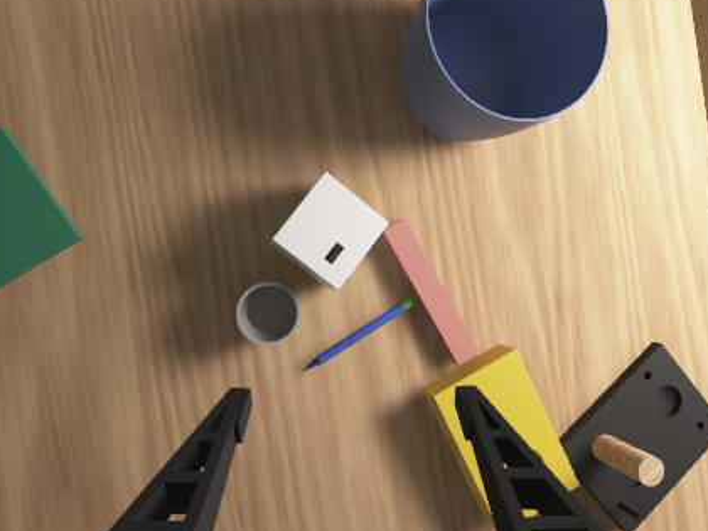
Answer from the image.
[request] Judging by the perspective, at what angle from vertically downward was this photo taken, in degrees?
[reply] 11 deg
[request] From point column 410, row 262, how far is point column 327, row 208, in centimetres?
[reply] 9.4 centimetres
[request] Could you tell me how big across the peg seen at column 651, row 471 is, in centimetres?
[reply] 2.4 centimetres
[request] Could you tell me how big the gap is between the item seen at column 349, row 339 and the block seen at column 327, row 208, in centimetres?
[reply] 4.3 centimetres
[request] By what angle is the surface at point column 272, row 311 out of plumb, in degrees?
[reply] 90 deg
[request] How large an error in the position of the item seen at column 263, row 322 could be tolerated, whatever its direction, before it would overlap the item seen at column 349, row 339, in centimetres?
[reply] 3.4 centimetres
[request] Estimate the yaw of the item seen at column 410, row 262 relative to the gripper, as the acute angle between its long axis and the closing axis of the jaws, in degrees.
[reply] 60 deg
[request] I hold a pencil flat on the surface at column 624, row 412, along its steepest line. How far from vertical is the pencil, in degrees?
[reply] 90 deg
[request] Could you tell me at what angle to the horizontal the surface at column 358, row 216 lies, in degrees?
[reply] 0 deg
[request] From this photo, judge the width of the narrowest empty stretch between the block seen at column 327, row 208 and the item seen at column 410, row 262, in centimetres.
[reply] 0.6 centimetres
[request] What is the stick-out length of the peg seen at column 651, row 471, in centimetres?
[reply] 5.6 centimetres
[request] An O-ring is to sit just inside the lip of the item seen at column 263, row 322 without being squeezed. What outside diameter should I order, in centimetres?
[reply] 4.2 centimetres
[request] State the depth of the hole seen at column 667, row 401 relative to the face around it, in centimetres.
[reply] 0.7 centimetres
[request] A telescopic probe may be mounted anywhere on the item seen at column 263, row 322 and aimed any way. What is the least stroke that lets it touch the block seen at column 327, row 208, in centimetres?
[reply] 2.0 centimetres
